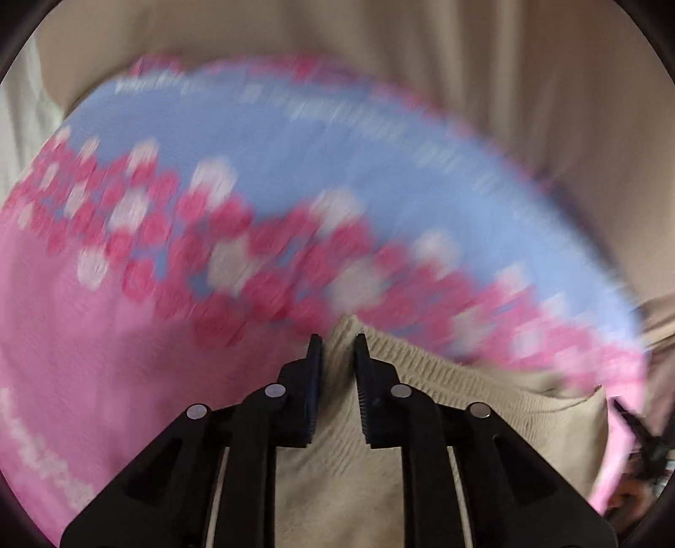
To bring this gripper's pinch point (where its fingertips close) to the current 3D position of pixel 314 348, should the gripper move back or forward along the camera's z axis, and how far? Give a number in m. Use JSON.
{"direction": "back", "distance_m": 0.025}

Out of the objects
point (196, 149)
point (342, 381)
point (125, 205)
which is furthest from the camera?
point (196, 149)

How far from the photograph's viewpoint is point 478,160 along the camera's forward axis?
301mm

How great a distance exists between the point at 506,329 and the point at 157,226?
0.31 m

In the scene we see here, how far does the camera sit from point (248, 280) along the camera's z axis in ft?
0.52

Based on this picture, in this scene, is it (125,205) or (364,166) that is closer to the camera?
(125,205)

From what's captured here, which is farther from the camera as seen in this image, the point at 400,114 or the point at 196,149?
the point at 400,114

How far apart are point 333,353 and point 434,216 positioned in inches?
6.32

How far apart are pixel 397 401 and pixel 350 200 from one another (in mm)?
160

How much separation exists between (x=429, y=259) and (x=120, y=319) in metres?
0.24

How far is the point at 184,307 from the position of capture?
0.14 m

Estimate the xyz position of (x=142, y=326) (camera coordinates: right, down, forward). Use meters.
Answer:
(-0.130, 0.034, 0.135)

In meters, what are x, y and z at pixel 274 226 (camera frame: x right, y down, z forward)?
(-0.044, -0.034, 0.175)

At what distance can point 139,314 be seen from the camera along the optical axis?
0.14 meters

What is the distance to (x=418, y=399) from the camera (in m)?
0.07

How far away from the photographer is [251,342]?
14.8 centimetres

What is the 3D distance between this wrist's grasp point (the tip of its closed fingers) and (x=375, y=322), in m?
0.05

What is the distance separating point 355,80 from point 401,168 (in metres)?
0.19

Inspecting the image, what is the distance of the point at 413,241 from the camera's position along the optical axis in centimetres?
20.2

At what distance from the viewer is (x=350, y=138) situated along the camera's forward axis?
0.758ft

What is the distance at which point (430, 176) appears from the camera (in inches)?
9.48

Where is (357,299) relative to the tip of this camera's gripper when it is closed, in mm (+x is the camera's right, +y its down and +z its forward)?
(14, -18, 43)

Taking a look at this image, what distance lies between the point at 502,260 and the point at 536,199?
0.757 ft

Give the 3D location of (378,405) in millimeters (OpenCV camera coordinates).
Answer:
(13, 41, 74)

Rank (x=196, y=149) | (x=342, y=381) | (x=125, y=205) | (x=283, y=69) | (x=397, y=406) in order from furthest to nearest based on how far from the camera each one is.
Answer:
(x=283, y=69) > (x=196, y=149) > (x=125, y=205) > (x=342, y=381) > (x=397, y=406)

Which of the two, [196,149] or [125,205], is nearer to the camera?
[125,205]

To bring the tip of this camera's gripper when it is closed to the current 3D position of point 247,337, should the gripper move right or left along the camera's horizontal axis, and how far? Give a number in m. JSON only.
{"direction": "left", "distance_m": 0.054}
